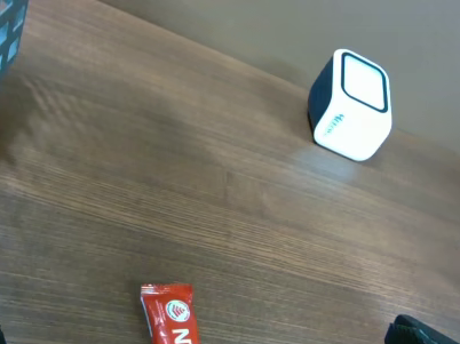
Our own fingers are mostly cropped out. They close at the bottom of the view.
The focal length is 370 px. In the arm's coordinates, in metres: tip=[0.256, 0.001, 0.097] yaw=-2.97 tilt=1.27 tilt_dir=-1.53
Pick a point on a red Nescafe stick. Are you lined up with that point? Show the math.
Red Nescafe stick: pixel (165, 297)
Where the gripper would land, going straight down: below the picture
Offset right in the picture ≈ 0.023 m
Offset up in the picture ≈ 0.074 m
Picture right, in the arm's axes = (cos(yaw), sin(yaw)) = (cos(-2.97), sin(-2.97)) = (-0.985, -0.171)
Picture up, in the arm's axes = (-sin(yaw), cos(yaw)) = (0.171, -0.985)
Move = offset right · picture right + offset up · picture up = 0.023 · (-0.985, -0.171) + 0.074 · (0.171, -0.985) = (-0.010, -0.077) m
New position = tip + move = (0.256, 0.001) + (-0.010, -0.077) = (0.246, -0.076) m
Distance to move = √((-0.010)² + (-0.077)²) = 0.078 m
Lined up (within 0.02 m)? 0.078 ≥ 0.02, so no
